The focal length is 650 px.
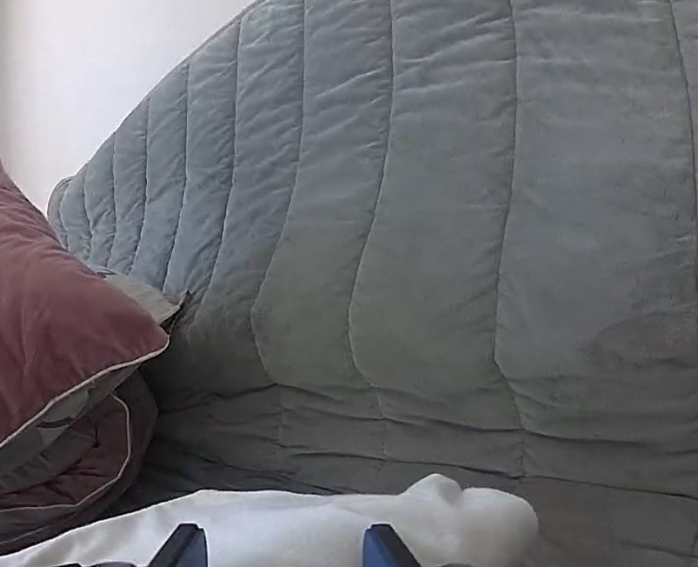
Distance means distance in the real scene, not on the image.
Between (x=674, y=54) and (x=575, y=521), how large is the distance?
0.33m

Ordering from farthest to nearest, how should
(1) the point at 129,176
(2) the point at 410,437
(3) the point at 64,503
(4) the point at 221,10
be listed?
(1) the point at 129,176 > (4) the point at 221,10 > (3) the point at 64,503 > (2) the point at 410,437

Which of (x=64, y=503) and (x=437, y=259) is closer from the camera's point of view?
(x=437, y=259)

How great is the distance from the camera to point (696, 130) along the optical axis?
0.37m

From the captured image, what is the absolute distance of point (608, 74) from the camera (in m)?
0.43

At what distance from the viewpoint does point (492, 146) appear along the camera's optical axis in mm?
501

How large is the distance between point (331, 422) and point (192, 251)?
1.242 ft

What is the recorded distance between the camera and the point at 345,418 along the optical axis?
0.58 m

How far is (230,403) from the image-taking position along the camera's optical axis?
720 mm

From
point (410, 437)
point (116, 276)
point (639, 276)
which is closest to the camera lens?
point (639, 276)

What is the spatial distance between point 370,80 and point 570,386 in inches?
15.14

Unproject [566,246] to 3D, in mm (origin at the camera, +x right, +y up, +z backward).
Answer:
(145, 28, -418)

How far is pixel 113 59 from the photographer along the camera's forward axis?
1359mm

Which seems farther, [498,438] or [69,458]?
[69,458]

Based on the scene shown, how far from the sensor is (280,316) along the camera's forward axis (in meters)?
0.64

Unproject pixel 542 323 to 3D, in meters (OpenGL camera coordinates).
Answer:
(0.130, -0.024, -0.422)

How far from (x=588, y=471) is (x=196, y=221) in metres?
0.66

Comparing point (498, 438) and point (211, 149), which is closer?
point (498, 438)

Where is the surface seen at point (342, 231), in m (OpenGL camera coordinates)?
(-0.005, 0.049, -0.608)

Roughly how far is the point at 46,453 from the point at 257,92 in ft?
1.75

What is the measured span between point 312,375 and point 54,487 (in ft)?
1.23

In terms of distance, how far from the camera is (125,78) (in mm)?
1309

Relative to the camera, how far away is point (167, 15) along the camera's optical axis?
1.17 m
